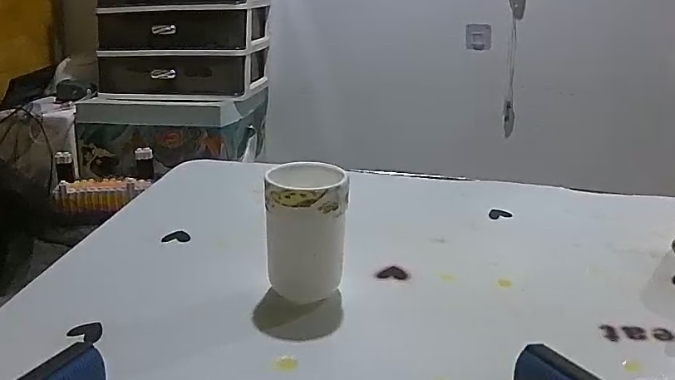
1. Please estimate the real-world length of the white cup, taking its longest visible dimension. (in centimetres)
11.2
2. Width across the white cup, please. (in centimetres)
6.0
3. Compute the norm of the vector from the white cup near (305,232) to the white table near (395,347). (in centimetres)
10.7
